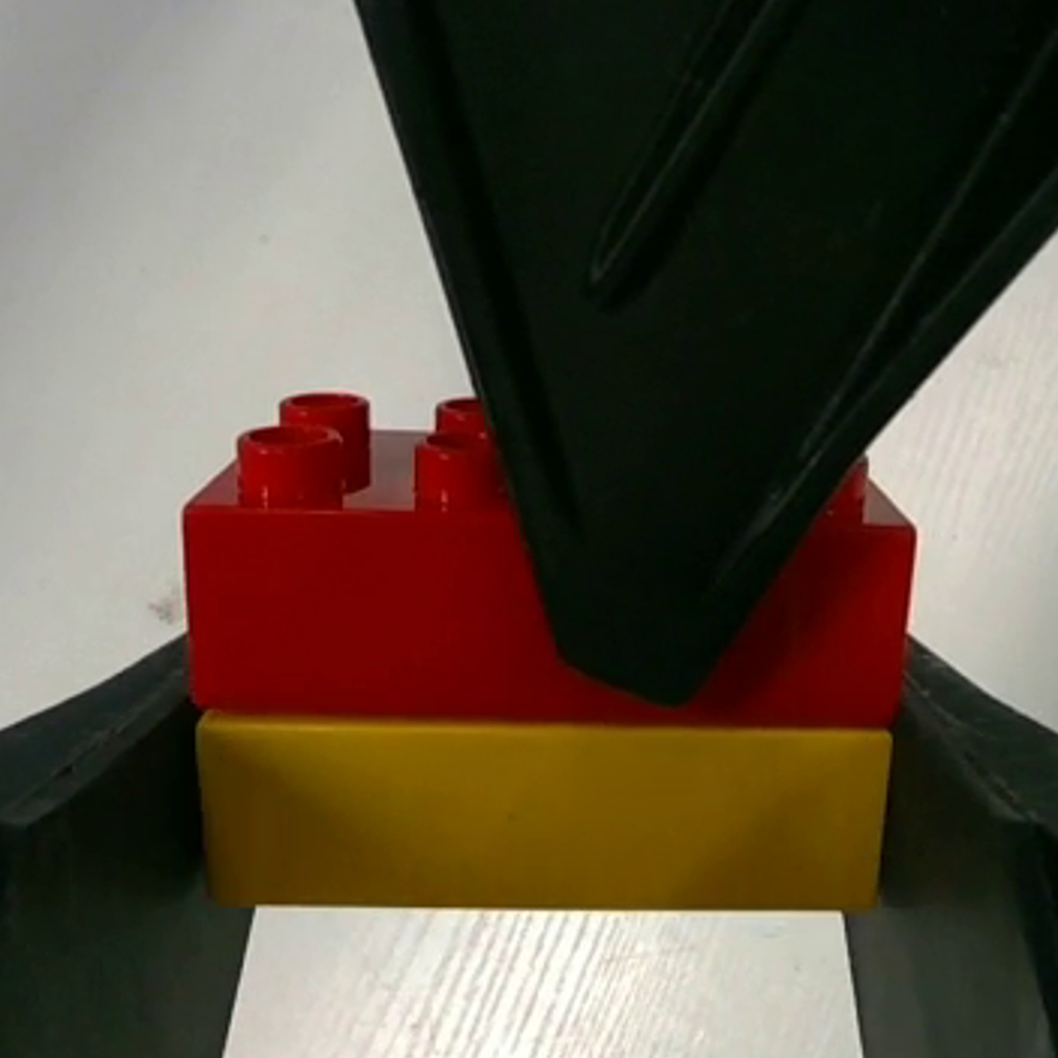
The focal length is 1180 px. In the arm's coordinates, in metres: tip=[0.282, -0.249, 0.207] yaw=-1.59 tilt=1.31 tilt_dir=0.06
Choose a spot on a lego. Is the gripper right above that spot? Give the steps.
Lego: at (326, 813)
Spot straight below the gripper: (548, 627)
Gap right in the picture ≈ -0.011 m
Gap up in the picture ≈ -0.028 m
Picture right, in the arm's axes = (cos(yaw), sin(yaw)) = (cos(-1.59), sin(-1.59)) = (-0.019, -1.000)
Picture up, in the arm's axes = (-sin(yaw), cos(yaw)) = (1.000, -0.019)
Move = gap right * picture right + gap up * picture up = -0.011 * (-0.019, -1.000) + (-0.028) * (1.000, -0.019) = (-0.028, 0.012) m
Target = tip + move = (0.282, -0.249) + (-0.028, 0.012) = (0.254, -0.237) m
Length of the move = sqrt((-0.028)^2 + 0.012^2) = 0.030 m
Lined up (within 0.02 m)? 0.030 >= 0.02, so no
